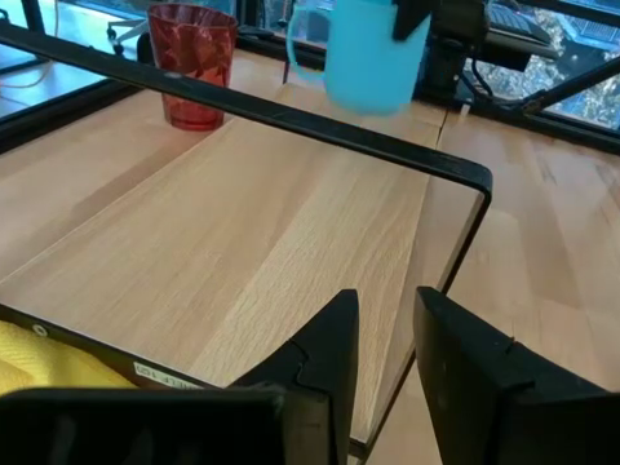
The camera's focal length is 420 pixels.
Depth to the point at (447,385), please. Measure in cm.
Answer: Maybe 7.6 cm.
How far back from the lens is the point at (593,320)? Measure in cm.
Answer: Roughly 32.1 cm from the viewpoint.
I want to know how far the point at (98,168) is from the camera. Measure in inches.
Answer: Estimated at 15.4 in.
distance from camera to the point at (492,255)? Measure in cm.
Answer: Approximately 37.3 cm.
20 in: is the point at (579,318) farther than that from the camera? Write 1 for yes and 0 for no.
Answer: 0
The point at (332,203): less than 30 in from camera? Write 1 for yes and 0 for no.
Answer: 1
